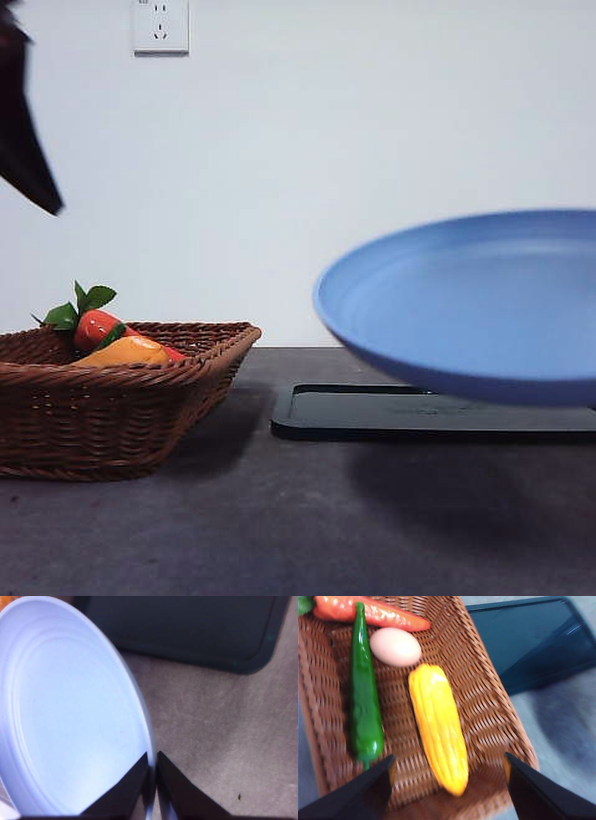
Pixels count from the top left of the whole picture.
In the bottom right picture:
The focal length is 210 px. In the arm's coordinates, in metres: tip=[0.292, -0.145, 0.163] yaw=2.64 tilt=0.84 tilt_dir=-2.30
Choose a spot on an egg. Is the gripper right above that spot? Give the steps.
Egg: pixel (395, 647)
Spot straight below the gripper: (423, 784)
Gap right in the picture: about -0.045 m
Gap up in the picture: about 0.143 m
Picture right, in the arm's axes = (cos(yaw), sin(yaw)) = (cos(2.64), sin(2.64)) = (-0.877, 0.481)
Picture up, in the arm's axes = (-sin(yaw), cos(yaw)) = (-0.481, -0.877)
Move = gap right * picture right + gap up * picture up = -0.045 * (-0.877, 0.481) + 0.143 * (-0.481, -0.877) = (-0.029, -0.147) m
New position = tip + move = (0.292, -0.145) + (-0.029, -0.147) = (0.263, -0.292) m
Length of the move = sqrt((-0.029)^2 + (-0.147)^2) = 0.150 m
Lined up (within 0.02 m)? 0.150 >= 0.02, so no
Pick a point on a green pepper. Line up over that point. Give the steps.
Green pepper: pixel (364, 698)
Spot straight below the gripper: (423, 784)
Gap right in the picture: about -0.070 m
Gap up in the picture: about 0.080 m
Picture right, in the arm's axes = (cos(yaw), sin(yaw)) = (cos(2.64), sin(2.64)) = (-0.877, 0.481)
Picture up, in the arm's axes = (-sin(yaw), cos(yaw)) = (-0.481, -0.877)
Move = gap right * picture right + gap up * picture up = -0.070 * (-0.877, 0.481) + 0.080 * (-0.481, -0.877) = (0.023, -0.104) m
New position = tip + move = (0.292, -0.145) + (0.023, -0.104) = (0.315, -0.249) m
Length of the move = sqrt(0.023^2 + (-0.104)^2) = 0.107 m
Already lined up (within 0.02 m)? 0.107 >= 0.02, so no
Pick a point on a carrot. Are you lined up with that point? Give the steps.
Carrot: pixel (386, 614)
Spot straight below the gripper: (423, 784)
Gap right in the picture: about -0.060 m
Gap up in the picture: about 0.185 m
Picture right, in the arm's axes = (cos(yaw), sin(yaw)) = (cos(2.64), sin(2.64)) = (-0.877, 0.481)
Picture up, in the arm's axes = (-sin(yaw), cos(yaw)) = (-0.481, -0.877)
Move = gap right * picture right + gap up * picture up = -0.060 * (-0.877, 0.481) + 0.185 * (-0.481, -0.877) = (-0.036, -0.191) m
New position = tip + move = (0.292, -0.145) + (-0.036, -0.191) = (0.256, -0.336) m
Length of the move = sqrt((-0.036)^2 + (-0.191)^2) = 0.194 m
Lined up (within 0.02 m)? 0.194 >= 0.02, so no
